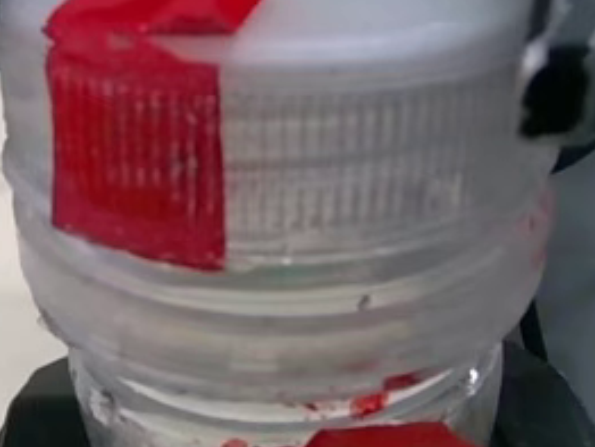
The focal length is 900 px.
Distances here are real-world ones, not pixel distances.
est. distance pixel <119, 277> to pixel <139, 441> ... 1.3 cm
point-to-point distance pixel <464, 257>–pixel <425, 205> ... 0.5 cm
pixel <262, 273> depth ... 5.3 cm
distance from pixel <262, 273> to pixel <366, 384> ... 1.0 cm
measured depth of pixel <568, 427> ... 7.0 cm
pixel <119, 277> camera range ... 5.4 cm
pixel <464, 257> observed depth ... 5.6 cm
